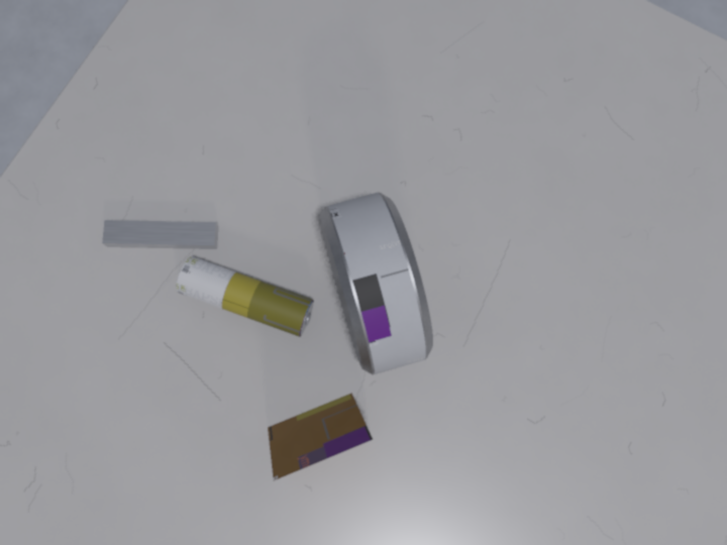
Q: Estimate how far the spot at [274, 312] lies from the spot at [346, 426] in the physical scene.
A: 0.07 m
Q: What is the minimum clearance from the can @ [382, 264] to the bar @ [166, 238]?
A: 0.06 m
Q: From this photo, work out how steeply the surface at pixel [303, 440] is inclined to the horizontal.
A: 65 degrees
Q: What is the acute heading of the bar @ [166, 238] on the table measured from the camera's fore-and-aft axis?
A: 89 degrees
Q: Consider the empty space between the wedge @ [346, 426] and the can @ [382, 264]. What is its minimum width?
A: 0.02 m
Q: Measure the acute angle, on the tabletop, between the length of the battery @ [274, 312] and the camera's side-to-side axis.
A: 20 degrees
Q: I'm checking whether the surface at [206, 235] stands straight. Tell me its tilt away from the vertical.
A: 90 degrees
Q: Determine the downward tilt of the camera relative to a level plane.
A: 77 degrees
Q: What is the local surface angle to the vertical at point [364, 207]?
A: 45 degrees
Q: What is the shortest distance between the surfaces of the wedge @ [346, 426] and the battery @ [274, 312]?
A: 0.04 m
